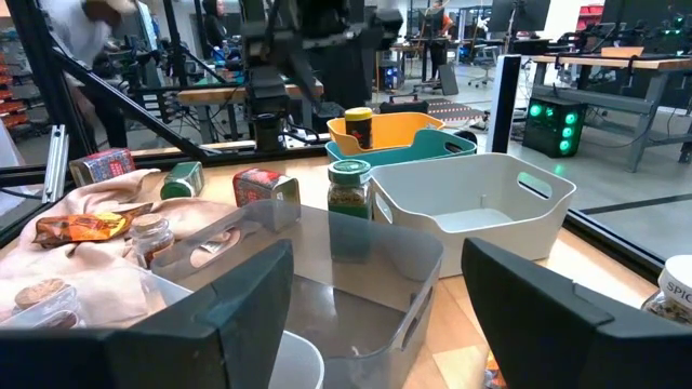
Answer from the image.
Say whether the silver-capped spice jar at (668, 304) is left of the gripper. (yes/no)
no

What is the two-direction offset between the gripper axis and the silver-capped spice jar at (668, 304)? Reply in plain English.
The gripper should go 6.5 inches right and 2.6 inches down.

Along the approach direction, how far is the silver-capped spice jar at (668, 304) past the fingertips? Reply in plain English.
Close to 2.4 inches.

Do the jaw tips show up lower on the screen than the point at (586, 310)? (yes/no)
No.

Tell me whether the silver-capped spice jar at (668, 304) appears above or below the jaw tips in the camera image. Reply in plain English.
In the camera image, the silver-capped spice jar at (668, 304) is below the jaw tips.

